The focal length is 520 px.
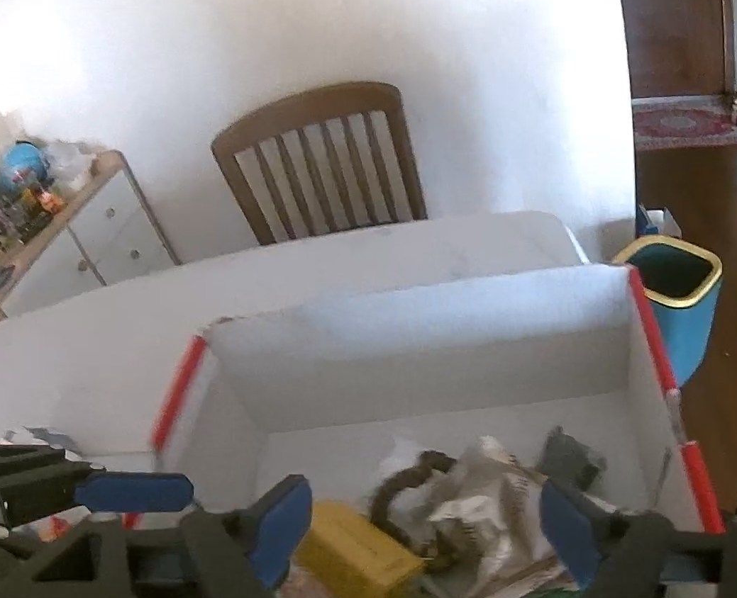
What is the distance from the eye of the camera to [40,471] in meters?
0.185

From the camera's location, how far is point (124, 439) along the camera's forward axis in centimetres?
45.3

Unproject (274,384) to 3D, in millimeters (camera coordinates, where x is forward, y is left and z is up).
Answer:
(360, 66, -58)

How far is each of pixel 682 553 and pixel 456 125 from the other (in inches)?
47.71

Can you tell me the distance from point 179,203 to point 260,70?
0.447m

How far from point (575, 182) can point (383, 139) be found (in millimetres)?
487

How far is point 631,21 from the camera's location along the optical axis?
2.195m

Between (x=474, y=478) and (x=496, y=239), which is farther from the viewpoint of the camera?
(x=496, y=239)

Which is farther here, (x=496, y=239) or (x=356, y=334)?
(x=496, y=239)

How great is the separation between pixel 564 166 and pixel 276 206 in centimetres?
70.2

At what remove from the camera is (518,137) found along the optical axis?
3.872ft

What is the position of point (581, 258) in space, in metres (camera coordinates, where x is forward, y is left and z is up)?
(0.455, -0.192, 0.041)

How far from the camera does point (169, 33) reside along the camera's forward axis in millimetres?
1091

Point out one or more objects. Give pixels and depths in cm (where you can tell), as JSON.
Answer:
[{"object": "teal bin", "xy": [674, 297]}, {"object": "box", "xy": [425, 346], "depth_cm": 32.5}, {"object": "foil bag", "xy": [481, 510], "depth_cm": 22.7}]

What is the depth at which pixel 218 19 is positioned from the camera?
3.498 ft

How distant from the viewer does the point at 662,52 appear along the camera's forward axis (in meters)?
2.262

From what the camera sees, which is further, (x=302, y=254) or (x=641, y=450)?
(x=302, y=254)

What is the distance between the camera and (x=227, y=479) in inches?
13.04
